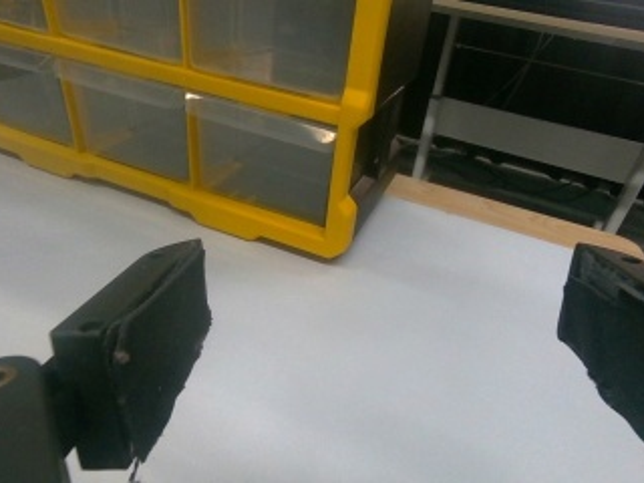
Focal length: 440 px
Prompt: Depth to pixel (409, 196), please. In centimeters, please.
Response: 48 centimeters

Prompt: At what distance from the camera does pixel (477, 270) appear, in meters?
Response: 0.35 meters

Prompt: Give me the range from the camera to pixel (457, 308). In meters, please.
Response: 0.31 meters

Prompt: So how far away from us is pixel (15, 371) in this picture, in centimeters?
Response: 6 centimeters

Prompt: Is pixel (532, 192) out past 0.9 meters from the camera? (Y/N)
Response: Y

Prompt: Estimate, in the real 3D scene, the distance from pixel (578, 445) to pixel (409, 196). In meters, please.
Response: 0.31 meters

